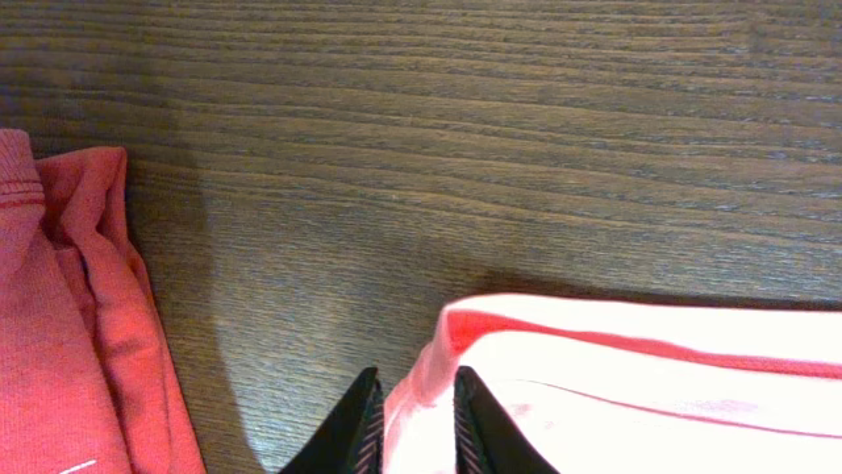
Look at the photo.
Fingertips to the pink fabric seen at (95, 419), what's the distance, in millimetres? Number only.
102

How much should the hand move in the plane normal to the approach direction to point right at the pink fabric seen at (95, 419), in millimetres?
left by 96 / down by 31

